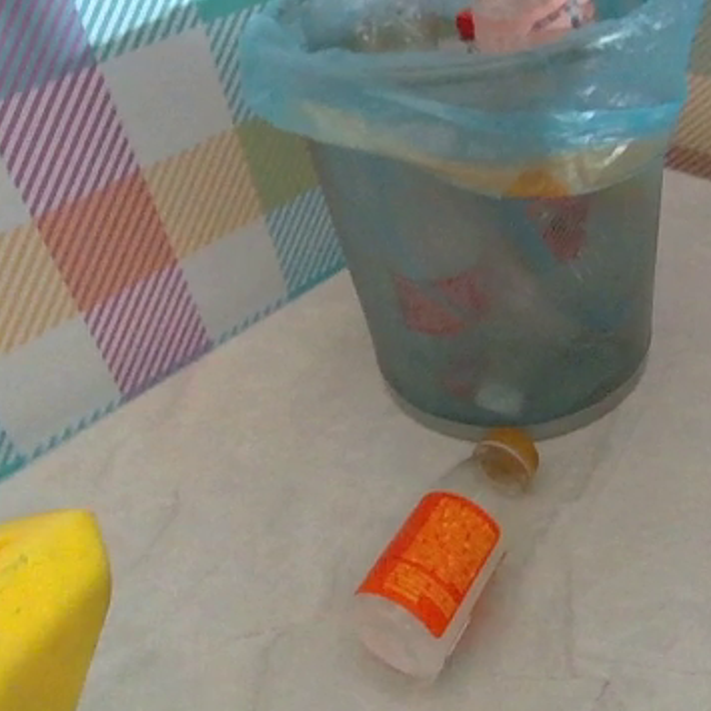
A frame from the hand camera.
**Question:** For alignment with the bottle at [417, 597], how should the TCP move across and up or down in its own frame? In cm, please.
**Answer:** Move the gripper 1.3 centimeters to the left and 25.2 centimeters down.

**Question:** what's the forward distance to the bottle at [417, 597] from the fingertips along the gripper's pointing direction
In cm, please.
**Answer:** 20.8 centimeters along the approach axis.

